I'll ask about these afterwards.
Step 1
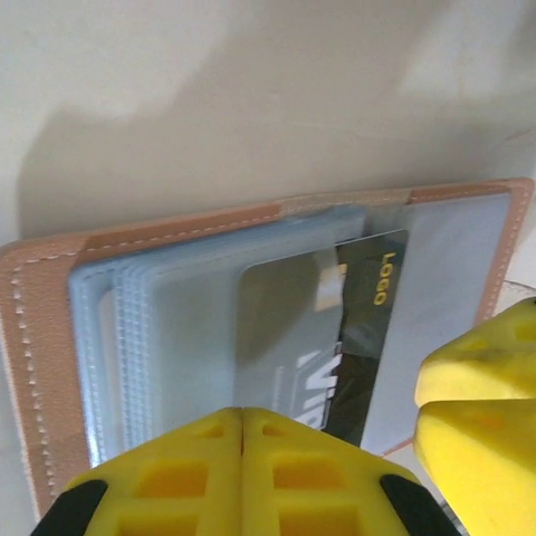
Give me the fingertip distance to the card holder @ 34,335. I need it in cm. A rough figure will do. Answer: 5
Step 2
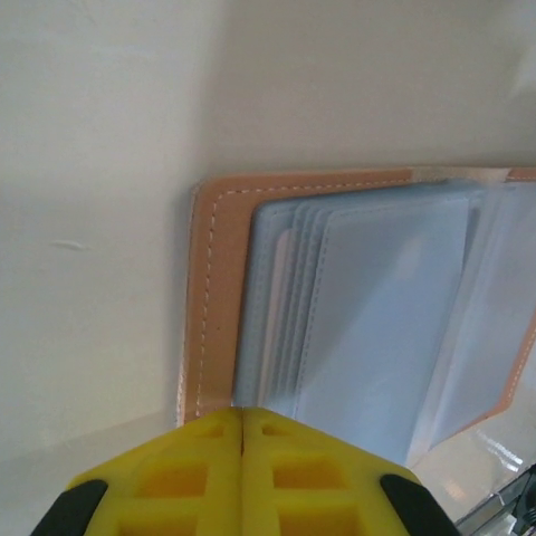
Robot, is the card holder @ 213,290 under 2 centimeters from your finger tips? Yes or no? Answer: no
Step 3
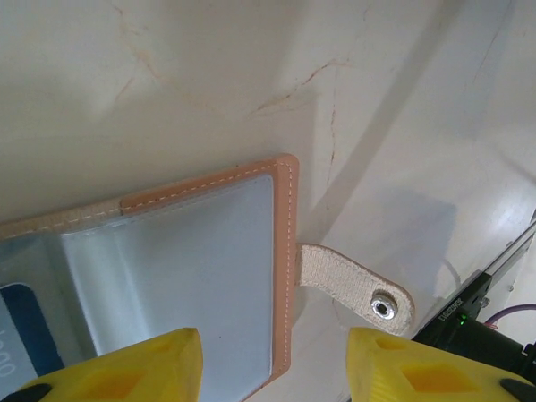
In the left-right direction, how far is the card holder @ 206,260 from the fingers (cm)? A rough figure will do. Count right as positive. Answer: -2
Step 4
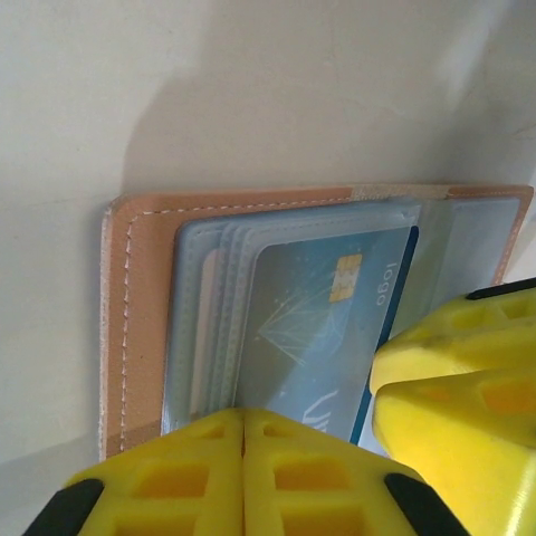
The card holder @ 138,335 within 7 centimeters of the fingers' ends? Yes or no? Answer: yes
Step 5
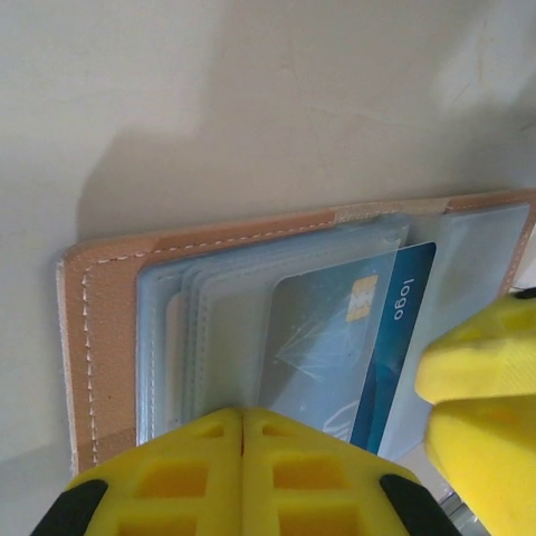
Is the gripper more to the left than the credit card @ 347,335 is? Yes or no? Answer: yes
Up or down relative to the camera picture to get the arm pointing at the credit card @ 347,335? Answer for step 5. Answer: up
